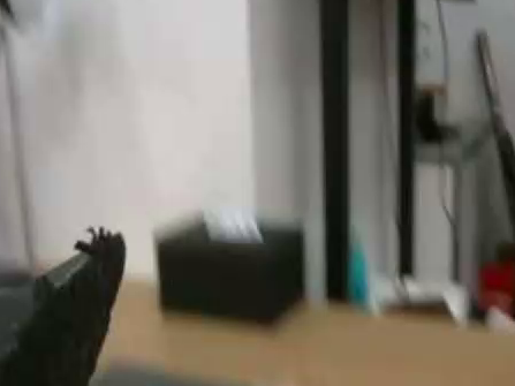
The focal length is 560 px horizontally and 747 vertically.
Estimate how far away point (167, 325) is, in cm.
84.7
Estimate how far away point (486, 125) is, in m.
2.566
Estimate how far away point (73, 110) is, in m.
1.045
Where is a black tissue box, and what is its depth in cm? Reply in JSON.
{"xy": [210, 277], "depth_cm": 82.8}
